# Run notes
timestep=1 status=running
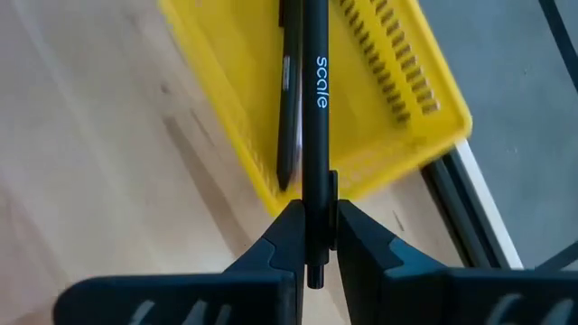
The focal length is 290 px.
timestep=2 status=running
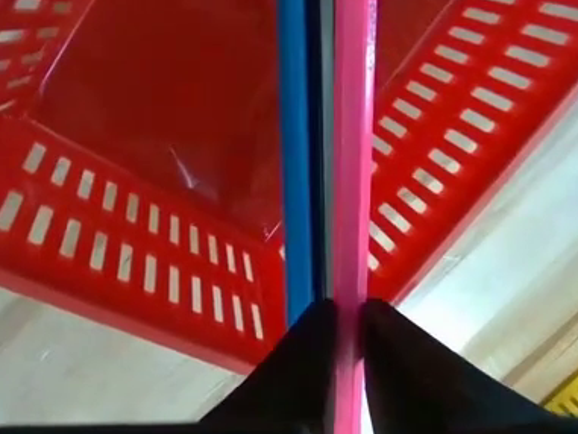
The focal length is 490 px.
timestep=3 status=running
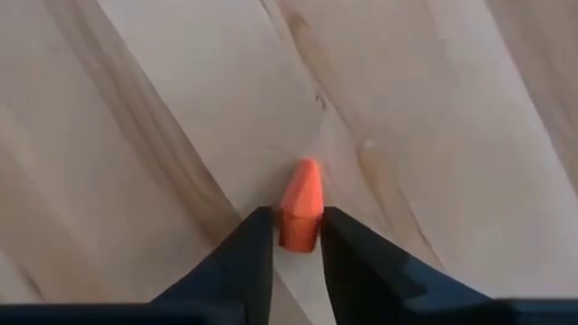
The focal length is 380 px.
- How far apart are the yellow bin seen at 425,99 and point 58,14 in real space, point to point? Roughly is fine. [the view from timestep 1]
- Approx. 0.22 metres
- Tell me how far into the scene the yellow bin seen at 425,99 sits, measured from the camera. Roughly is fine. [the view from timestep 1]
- Approx. 0.16 metres
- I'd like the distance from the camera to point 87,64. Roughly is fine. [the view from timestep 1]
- Approx. 0.17 metres
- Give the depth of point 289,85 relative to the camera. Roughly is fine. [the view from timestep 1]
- Approx. 0.17 metres
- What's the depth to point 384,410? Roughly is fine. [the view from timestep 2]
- Approx. 0.08 metres
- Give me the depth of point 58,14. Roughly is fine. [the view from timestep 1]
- Approx. 0.17 metres
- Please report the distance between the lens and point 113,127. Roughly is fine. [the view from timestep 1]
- Approx. 0.17 metres
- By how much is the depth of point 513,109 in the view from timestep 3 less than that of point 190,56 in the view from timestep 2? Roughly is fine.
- 0.03 metres
